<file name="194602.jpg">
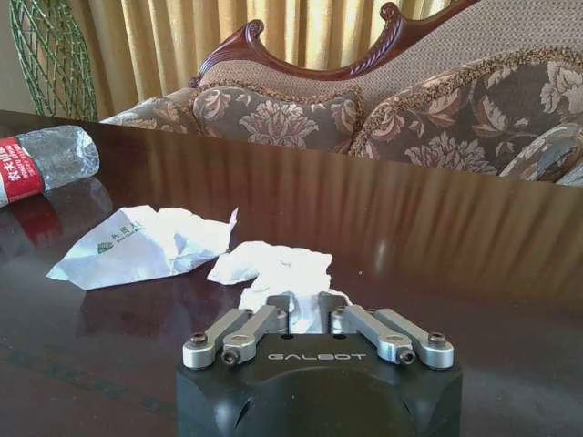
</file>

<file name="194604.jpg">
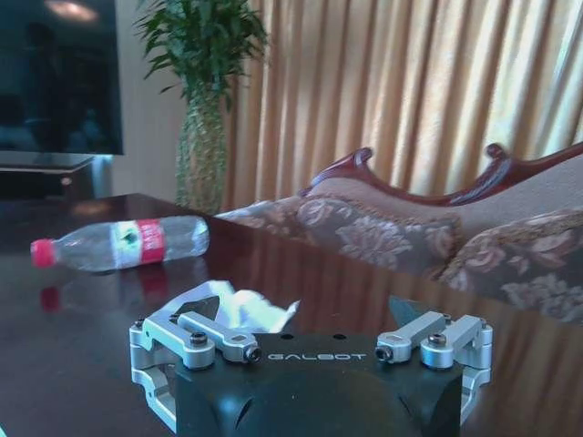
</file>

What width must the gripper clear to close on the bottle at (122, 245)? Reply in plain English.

The true width of the bottle at (122, 245) is 6.2 centimetres.

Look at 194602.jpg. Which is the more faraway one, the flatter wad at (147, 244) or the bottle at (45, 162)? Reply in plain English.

Given the flatter wad at (147, 244) and the bottle at (45, 162), the farther one from the lens is the bottle.

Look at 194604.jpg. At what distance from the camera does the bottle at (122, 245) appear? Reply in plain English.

The image puts the bottle at (122, 245) at a depth of 44.6 centimetres.

